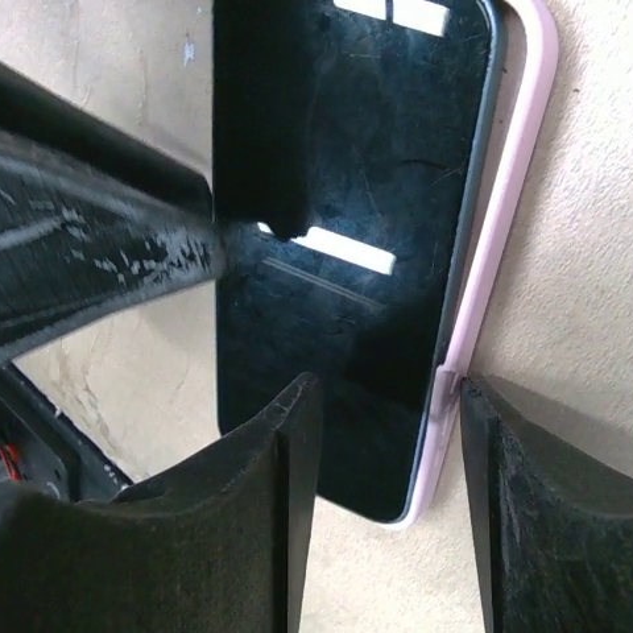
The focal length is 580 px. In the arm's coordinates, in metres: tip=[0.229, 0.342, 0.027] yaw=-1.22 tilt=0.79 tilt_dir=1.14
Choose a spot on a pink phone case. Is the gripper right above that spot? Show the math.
Pink phone case: pixel (540, 69)
Spot straight below the gripper: (400, 378)
Gap right in the image ≈ 0.030 m
Gap up in the image ≈ 0.074 m
Image right, in the arm's axes = (cos(yaw), sin(yaw)) = (cos(-1.22), sin(-1.22)) = (0.344, -0.939)
Image up, in the arm's axes = (-sin(yaw), cos(yaw)) = (0.939, 0.344)
Move = gap right * image right + gap up * image up = 0.030 * (0.344, -0.939) + 0.074 * (0.939, 0.344) = (0.080, -0.003) m
Goal = tip + move = (0.229, 0.342) + (0.080, -0.003) = (0.309, 0.339) m
Distance to move = sqrt(0.080^2 + (-0.003)^2) = 0.080 m
Lined up (within 0.02 m)? 0.080 >= 0.02, so no
